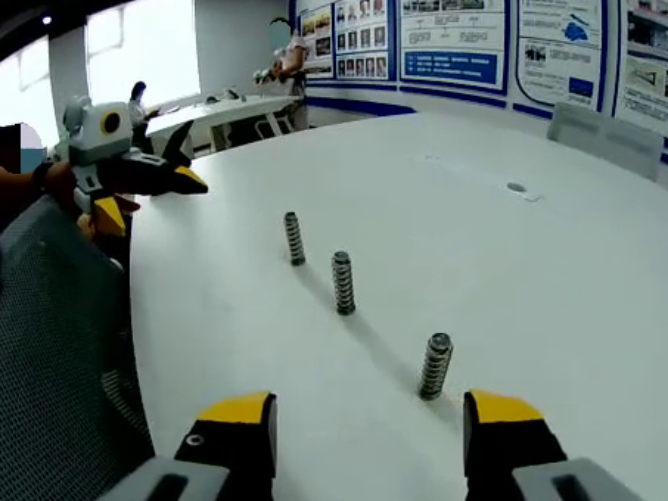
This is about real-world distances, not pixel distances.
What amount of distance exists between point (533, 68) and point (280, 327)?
7.545 ft

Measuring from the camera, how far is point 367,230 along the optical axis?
38.1 cm

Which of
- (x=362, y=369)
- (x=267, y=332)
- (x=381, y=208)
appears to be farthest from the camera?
(x=381, y=208)

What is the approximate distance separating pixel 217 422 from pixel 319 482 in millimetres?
107

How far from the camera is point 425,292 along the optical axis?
278 mm

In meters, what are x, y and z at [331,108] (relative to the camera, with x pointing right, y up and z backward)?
(-0.074, 1.843, -3.746)

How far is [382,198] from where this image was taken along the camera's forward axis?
45.9 centimetres

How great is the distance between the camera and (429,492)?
0.432 ft

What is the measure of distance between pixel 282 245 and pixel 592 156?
3.149ft

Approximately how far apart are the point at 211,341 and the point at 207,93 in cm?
451.7

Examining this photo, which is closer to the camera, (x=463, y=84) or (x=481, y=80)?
(x=481, y=80)

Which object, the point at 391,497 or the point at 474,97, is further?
the point at 474,97

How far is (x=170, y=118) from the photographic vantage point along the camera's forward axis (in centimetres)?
228.5

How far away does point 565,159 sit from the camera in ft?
2.085

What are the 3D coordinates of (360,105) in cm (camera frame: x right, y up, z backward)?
(26.9, 165.2, -326.0)

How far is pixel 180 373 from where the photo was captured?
0.219 m

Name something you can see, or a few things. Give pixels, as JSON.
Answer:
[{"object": "mesh chair", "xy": [34, 373]}]

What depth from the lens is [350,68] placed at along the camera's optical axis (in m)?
3.132
